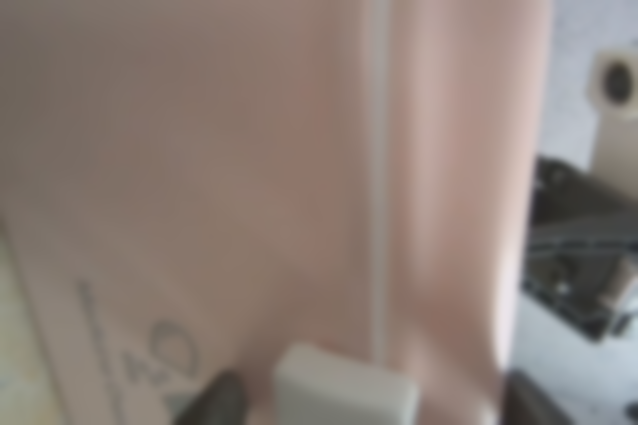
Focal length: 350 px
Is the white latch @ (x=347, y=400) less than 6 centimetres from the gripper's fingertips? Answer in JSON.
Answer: {"value": true}
